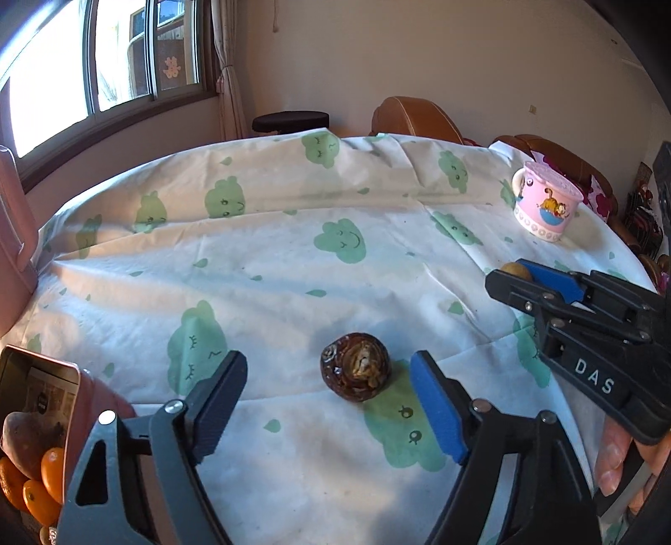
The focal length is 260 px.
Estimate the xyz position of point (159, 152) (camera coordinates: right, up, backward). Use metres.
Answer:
(-1.017, 0.807, -1.137)

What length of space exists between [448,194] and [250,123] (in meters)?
2.273

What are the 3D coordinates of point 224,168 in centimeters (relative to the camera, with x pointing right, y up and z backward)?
(-11.4, 13.1, -24.4)

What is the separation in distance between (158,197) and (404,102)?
4.304 feet

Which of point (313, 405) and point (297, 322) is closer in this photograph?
point (313, 405)

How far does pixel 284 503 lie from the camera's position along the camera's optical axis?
3.42 inches

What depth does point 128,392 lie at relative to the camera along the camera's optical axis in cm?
11.6

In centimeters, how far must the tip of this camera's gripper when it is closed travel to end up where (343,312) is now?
4.1

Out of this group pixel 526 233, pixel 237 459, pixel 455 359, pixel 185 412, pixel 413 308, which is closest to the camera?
pixel 185 412

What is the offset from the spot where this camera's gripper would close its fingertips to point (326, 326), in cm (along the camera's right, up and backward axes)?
(-0.1, 1.0, -2.8)

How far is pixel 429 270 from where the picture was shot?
19.5cm

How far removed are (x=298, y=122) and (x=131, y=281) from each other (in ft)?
5.904

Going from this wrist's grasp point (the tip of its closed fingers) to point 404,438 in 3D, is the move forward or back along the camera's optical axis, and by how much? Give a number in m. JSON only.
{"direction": "back", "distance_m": 0.019}

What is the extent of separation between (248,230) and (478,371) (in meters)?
0.221

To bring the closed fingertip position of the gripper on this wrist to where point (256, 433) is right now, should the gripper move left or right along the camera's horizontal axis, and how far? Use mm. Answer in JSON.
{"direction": "left", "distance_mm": 36}

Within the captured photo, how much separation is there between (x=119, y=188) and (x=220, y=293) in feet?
0.726

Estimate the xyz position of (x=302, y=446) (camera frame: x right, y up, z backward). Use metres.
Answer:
(-0.013, -0.079, -0.108)

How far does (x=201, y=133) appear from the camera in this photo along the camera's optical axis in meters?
1.501

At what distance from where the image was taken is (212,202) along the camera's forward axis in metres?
0.240

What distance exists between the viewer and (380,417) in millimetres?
120

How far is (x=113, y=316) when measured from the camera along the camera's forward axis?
15.3 cm

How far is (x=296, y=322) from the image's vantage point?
0.524ft

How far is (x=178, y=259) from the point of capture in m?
0.199

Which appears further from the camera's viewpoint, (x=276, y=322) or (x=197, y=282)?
(x=197, y=282)

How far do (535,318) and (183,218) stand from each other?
30.6 cm

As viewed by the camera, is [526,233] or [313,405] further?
[526,233]

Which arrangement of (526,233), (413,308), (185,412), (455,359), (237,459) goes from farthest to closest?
(526,233), (413,308), (455,359), (237,459), (185,412)
